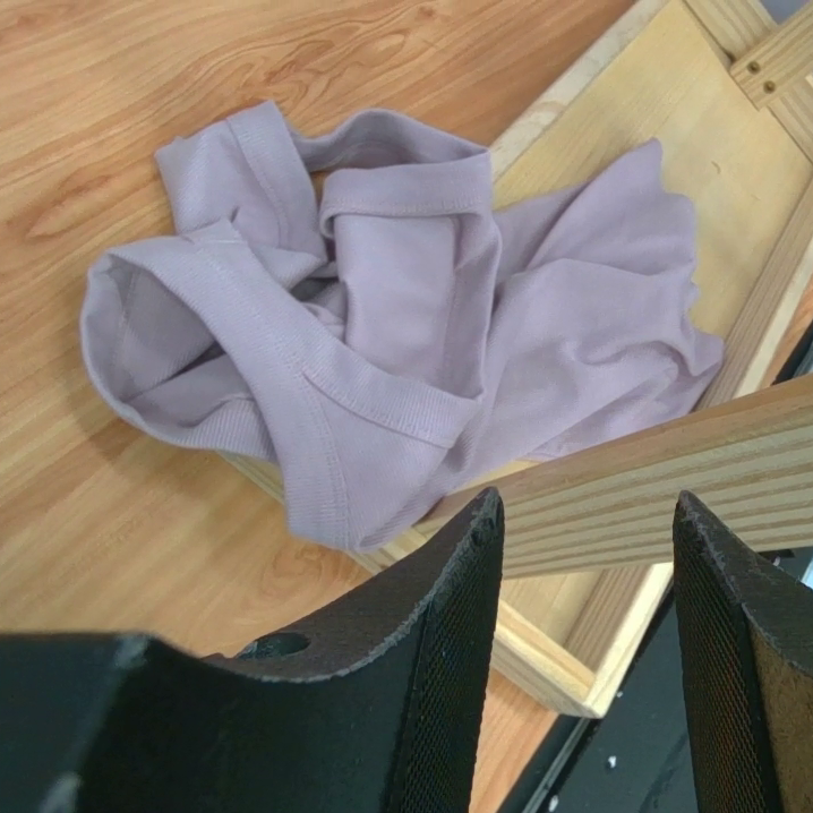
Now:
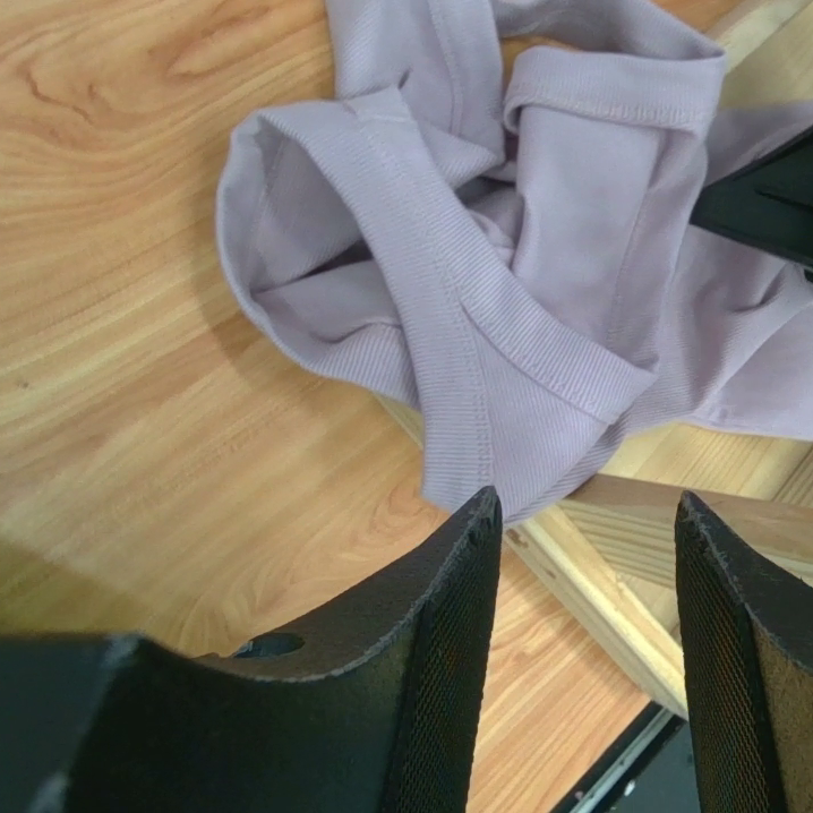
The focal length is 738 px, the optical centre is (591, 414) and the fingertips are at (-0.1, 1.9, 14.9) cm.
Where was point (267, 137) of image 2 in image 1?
[120, 272]
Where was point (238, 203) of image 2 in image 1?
[100, 328]
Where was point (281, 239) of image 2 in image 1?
[144, 354]
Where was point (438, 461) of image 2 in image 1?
[298, 499]
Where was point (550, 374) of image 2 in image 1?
[386, 414]
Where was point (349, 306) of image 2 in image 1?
[208, 393]
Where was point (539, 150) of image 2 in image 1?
[353, 247]
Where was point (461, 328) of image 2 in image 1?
[305, 392]
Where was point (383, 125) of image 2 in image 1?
[217, 246]
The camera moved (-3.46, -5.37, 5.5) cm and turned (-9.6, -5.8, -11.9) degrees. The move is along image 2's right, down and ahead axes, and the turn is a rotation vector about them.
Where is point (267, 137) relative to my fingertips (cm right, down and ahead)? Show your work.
Match in image 1: (120, 272)
Lens distortion: small
Without the rotation = (120, 272) rotated by (9.6, 5.8, 11.9) degrees = (247, 62)
Shift in y = 62 − 137 = -75 px
Pixels from centre = 62 − 414 = -352 px
Depth = (focal length × move down − pixels from centre × move ahead) ÷ shift = (738 × (-5.37) − (-352) × 5.5) ÷ (-75) = (-3963.06 − (-1936)) ÷ (-75) = -2027.06 ÷ (-75) = 27.0 cm
Right of the camera = (x − centre x) × depth ÷ focal length = (267 − 591) × 27.0 ÷ 738 = -11.9 cm
Down from the camera = (y − centre y) × depth ÷ focal length = (137 − 414) × 27.0 ÷ 738 = -10.1 cm
Offset = (right, down, depth) − fingertips = (-11.9, -10.1, 27.0) − (-0.1, 1.9, 14.9) = (-11.8, -12.0, 12.1) cm
Between the fingers? no
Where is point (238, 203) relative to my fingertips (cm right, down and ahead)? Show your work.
Match in image 1: (100, 328)
Lens distortion: small
Without the rotation = (100, 328) rotated by (9.6, 5.8, 11.9) degrees = (222, 117)
Shift in y = 117 − 203 = -86 px
Pixels from centre = 117 − 414 = -297 px
Depth = (focal length × move down − pixels from centre × move ahead) ÷ shift = (738 × (-5.37) − (-297) × 5.5) ÷ (-86) = (-3963.06 − (-1633.5)) ÷ (-86) = -2329.56 ÷ (-86) = 27.1 cm
Right of the camera = (x − centre x) × depth ÷ focal length = (238 − 591) × 27.1 ÷ 738 = -13.0 cm
Down from the camera = (y − centre y) × depth ÷ focal length = (203 − 414) × 27.1 ÷ 738 = -7.7 cm
Offset = (right, down, depth) − fingertips = (-13.0, -7.7, 27.1) − (-0.1, 1.9, 14.9) = (-12.9, -9.6, 12.2) cm
Between the fingers? no
